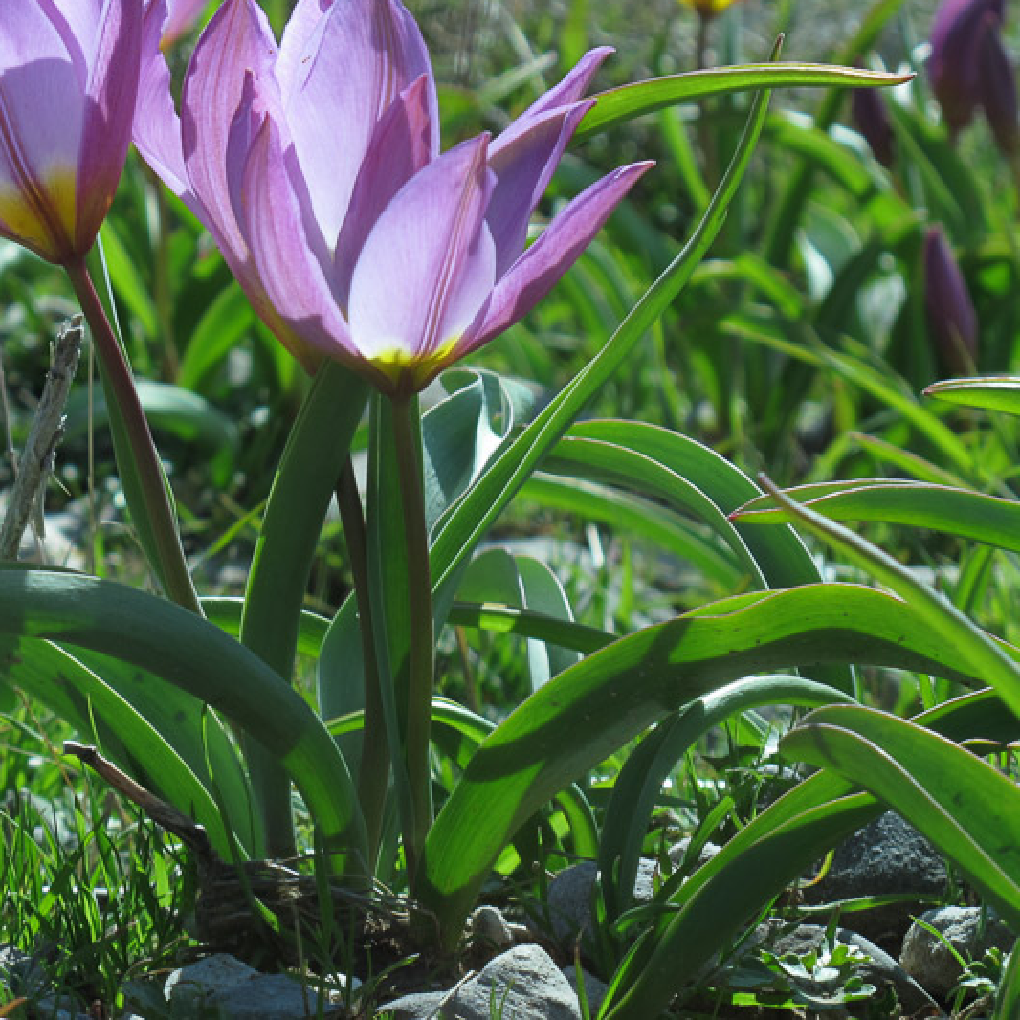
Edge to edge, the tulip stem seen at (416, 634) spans 0.3cm.
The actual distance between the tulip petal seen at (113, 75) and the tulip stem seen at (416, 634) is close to 7.8cm.
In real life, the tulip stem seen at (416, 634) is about 6.1cm long.
